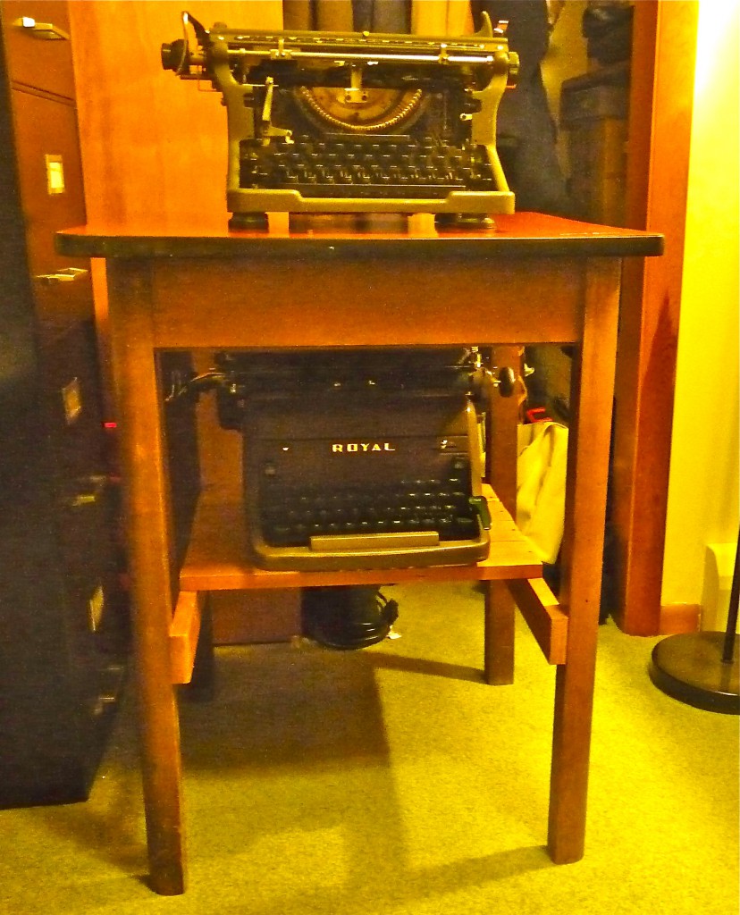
Prompt: What is the distance between the camera and point (228, 726)?
Response: ~1.78 metres

Prompt: Please report the distance between the lens and point (144, 305).
Response: ~1.34 metres

Prompt: camera to the table leg seen at (149, 563) distance pls
Response: ~1.42 metres

Prompt: Please report the distance between the lens and the table top.
Response: ~1.30 metres

Prompt: Tell me how far into the scene the typewriter keyboard seen at (365, 166) sits, measured from the camera.
Response: ~1.46 metres

Prompt: From the camera, how far is point (398, 86)?
Response: ~1.46 metres

